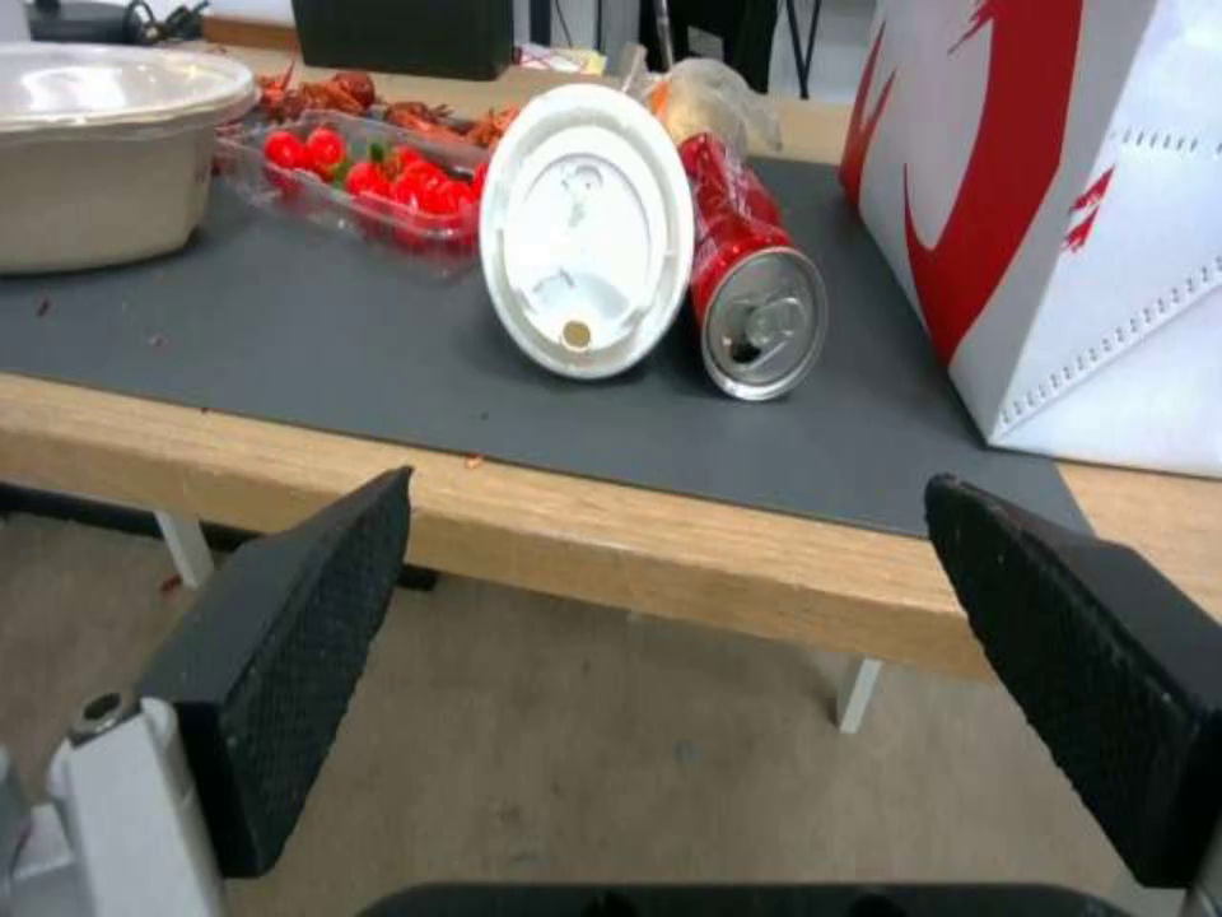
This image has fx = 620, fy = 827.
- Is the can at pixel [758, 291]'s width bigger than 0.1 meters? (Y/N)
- N
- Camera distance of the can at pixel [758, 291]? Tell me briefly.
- The depth is 0.253 meters.
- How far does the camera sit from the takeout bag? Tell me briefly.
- It's roughly 0.231 meters from the lens.
